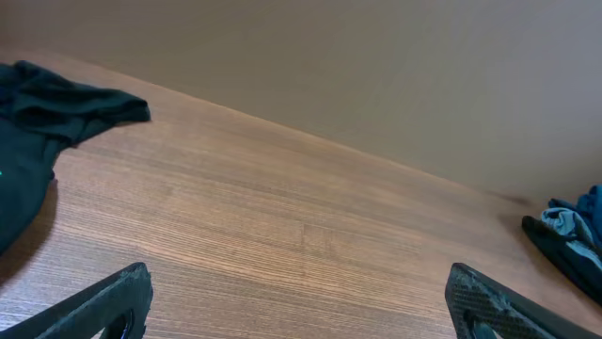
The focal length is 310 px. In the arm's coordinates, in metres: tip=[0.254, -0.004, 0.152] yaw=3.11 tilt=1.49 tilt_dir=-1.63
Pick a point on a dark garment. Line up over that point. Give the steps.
Dark garment: at (57, 111)
Spot straight below the gripper: below the picture
Error right in the picture: about -0.255 m
Error up in the picture: about 0.276 m
Picture right, in the arm's axes = (cos(yaw), sin(yaw)) = (cos(3.11), sin(3.11)) = (-1.000, 0.032)
Picture up, in the arm's axes = (-sin(yaw), cos(yaw)) = (-0.032, -1.000)
Move = error right * picture right + error up * picture up = -0.255 * (-1.000, 0.032) + 0.276 * (-0.032, -1.000) = (0.246, -0.284) m
New position = tip + move = (0.254, -0.004) + (0.246, -0.284) = (0.500, -0.288) m
Distance to move = sqrt(0.246^2 + (-0.284)^2) = 0.376 m
Lined up to begin with (within 0.02 m)? 0.376 >= 0.02, so no
